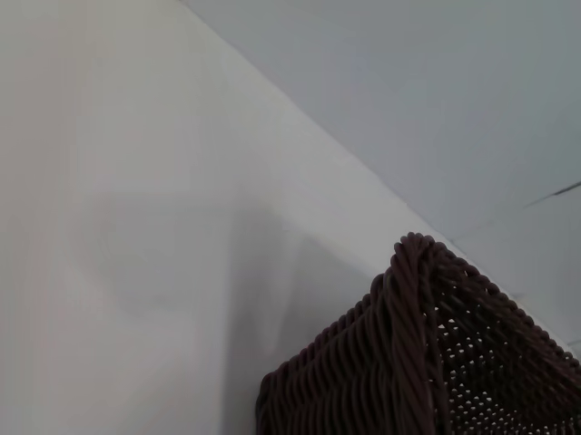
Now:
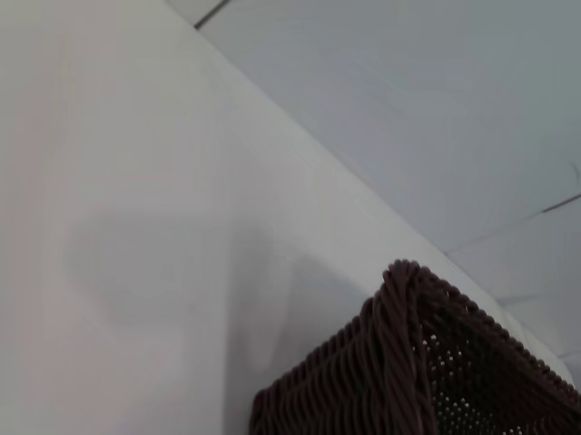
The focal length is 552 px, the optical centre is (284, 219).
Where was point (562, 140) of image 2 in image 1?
[578, 118]
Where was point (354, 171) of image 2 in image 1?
[357, 150]
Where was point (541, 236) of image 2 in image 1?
[551, 219]
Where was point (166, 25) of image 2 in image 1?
out of view
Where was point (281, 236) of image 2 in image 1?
[281, 218]
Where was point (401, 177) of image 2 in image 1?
[407, 156]
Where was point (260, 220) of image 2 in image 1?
[259, 200]
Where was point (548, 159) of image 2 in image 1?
[563, 138]
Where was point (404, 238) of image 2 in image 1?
[409, 222]
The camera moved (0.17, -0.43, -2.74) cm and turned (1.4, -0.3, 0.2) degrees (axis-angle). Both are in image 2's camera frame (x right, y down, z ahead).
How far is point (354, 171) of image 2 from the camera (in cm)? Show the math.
Match in image 1: (357, 150)
Lens distortion: small
With the camera's turn undone = (357, 150) rotated by (-1.4, 0.3, -0.2) degrees = (360, 163)
Disparity in y = 163 − 171 = -8 px, too small to triangulate
Estimated depth ≈ 52.4 cm
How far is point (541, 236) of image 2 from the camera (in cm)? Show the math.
Match in image 1: (551, 219)
Lens distortion: small
With the camera's turn undone = (551, 219) rotated by (-1.4, 0.3, -0.2) degrees = (555, 232)
Disparity in x = 555 − 541 = 14 px
Pixels from centre = 555 − 284 = 271 px
Depth = (focal length × move right − pixels from centre × move ahead) ÷ disparity = (552 × 0.17 − 271 × (-2.74)) ÷ 14 = (93.84 − (-742.54)) ÷ 14 = 836.38 ÷ 14 = 59.7 cm
